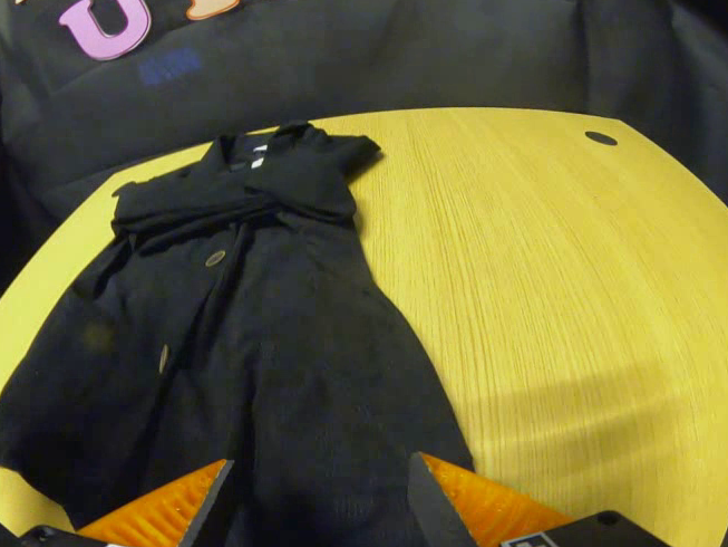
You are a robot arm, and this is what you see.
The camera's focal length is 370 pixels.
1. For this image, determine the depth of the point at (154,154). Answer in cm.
~74.6 centimetres
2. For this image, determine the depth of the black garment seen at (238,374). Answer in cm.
~20.3 centimetres
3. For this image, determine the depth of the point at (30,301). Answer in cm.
~31.6 centimetres
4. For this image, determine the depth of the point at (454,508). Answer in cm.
~8.8 centimetres
